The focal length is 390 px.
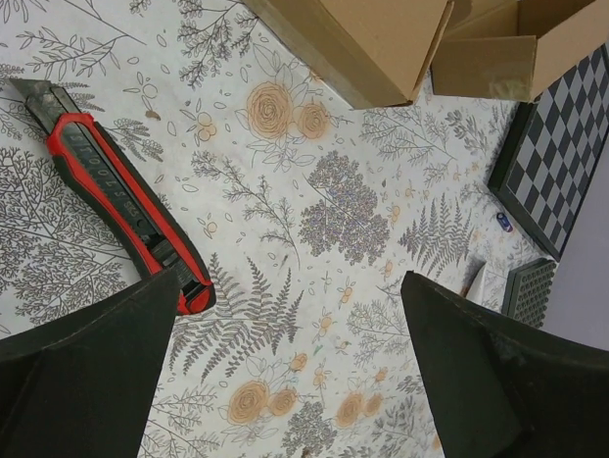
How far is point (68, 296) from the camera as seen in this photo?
0.710ft

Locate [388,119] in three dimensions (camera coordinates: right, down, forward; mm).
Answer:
(77, -101, 356)

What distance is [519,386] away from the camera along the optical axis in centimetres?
7.4

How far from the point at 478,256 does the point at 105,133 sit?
48.5 centimetres

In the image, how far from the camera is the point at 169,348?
265 mm

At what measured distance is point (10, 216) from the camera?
0.191m

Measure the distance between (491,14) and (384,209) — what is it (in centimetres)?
25.3

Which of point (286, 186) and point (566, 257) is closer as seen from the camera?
point (286, 186)

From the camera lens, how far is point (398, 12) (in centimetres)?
26.3

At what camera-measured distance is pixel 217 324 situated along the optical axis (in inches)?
11.26

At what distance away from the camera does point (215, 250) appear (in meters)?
0.272

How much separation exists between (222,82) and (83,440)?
21.9cm

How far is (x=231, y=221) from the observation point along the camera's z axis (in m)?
0.275

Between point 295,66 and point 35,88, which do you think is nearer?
point 35,88

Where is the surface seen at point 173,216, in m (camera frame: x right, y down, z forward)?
(-0.085, -0.008, 0.247)

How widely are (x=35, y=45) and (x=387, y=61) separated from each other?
207mm

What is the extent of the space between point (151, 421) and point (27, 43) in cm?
24.4

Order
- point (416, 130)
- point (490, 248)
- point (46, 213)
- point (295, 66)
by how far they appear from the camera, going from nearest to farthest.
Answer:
point (46, 213) → point (295, 66) → point (416, 130) → point (490, 248)

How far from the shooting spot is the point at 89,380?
84 mm

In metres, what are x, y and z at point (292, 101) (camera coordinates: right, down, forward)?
(-0.009, -0.094, 0.285)

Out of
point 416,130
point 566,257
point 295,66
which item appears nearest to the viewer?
point 295,66

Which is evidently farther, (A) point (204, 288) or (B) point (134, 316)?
(A) point (204, 288)

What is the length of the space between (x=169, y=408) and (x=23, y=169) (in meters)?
0.188
